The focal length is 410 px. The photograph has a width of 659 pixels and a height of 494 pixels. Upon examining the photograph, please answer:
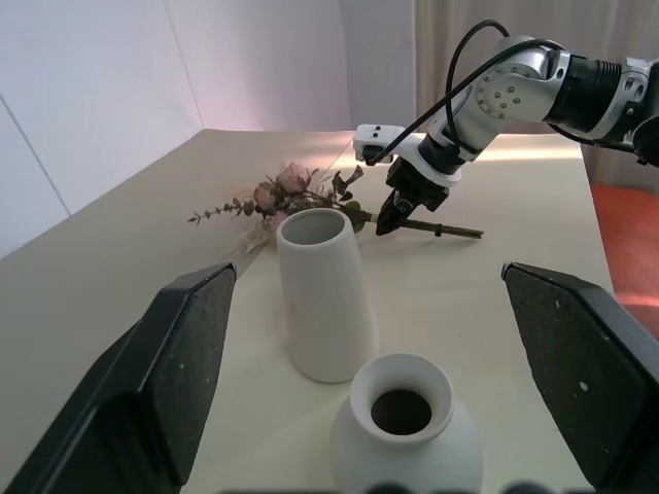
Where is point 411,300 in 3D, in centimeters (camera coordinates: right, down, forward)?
(8.3, 5.2, 41.6)

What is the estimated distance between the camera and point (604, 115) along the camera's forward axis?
0.334 m

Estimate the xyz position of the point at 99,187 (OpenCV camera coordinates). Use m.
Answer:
(-0.414, -0.110, 0.721)

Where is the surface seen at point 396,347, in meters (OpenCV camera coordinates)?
(0.061, 0.090, 0.371)

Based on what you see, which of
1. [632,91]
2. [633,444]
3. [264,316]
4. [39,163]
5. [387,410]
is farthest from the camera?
[39,163]

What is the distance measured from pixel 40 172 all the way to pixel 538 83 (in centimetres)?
69.2

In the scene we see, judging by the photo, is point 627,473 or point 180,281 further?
point 180,281

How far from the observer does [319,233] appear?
0.322 meters

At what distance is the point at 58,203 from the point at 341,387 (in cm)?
58.3

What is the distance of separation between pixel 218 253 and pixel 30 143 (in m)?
0.364

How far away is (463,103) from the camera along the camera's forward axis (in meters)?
0.376

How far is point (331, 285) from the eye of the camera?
0.985 ft

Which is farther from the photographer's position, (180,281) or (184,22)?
(184,22)

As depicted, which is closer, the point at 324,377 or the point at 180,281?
the point at 180,281

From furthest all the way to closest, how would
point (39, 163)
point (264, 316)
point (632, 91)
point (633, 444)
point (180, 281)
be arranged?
point (39, 163), point (264, 316), point (632, 91), point (180, 281), point (633, 444)

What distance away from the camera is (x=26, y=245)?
0.630m

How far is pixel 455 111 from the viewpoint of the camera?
38.3cm

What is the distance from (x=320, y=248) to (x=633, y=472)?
0.230 metres

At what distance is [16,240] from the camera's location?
603 millimetres

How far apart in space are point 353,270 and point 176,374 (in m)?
0.249

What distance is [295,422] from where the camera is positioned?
324 mm

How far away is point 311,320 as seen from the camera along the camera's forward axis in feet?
1.030

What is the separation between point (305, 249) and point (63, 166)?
1.902 feet
